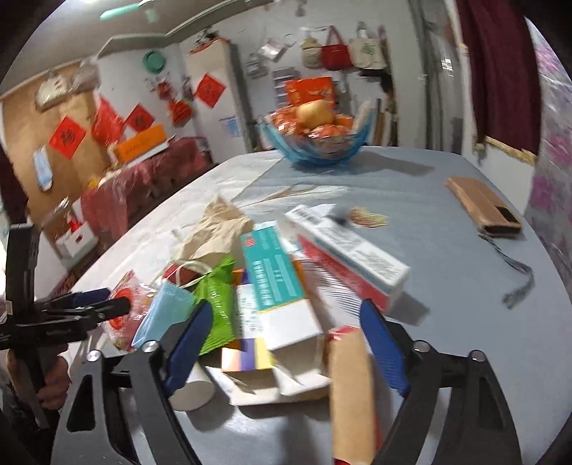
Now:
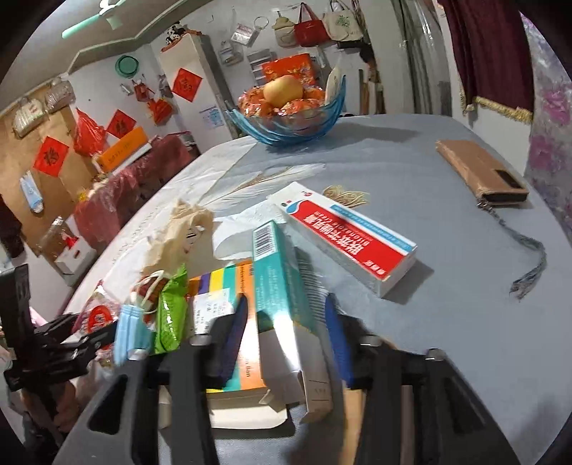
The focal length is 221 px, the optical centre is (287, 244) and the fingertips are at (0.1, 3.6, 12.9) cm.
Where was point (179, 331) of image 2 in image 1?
[228, 312]
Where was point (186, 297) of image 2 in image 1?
[231, 285]
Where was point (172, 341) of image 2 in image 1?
[222, 321]
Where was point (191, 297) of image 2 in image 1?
[235, 286]
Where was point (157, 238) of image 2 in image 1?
[188, 232]
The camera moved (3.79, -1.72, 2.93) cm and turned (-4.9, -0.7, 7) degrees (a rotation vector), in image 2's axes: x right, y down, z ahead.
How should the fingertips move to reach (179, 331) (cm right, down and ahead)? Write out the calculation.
Match in image 1: (228, 312)
Lens distortion: too large to triangulate
Depth ~ 12.9 cm
Right of the camera ~ -7.4 cm
Down from the camera ~ 6.0 cm
From the fingertips = (right, down, depth) - fingertips = (-7.4, 6.0, 12.9) - (0.1, 3.6, 12.9) = (-7.5, 2.4, 0.0) cm
Between the fingers? no
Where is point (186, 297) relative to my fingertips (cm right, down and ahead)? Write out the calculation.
Match in image 1: (231, 285)
Lens distortion: too large to triangulate
Depth ~ 16.0 cm
Right of the camera ~ -8.2 cm
Down from the camera ~ 4.3 cm
From the fingertips = (right, down, depth) - fingertips = (-8.2, 4.3, 16.0) - (0.1, 3.6, 12.9) = (-8.3, 0.7, 3.1) cm
Between the fingers? no
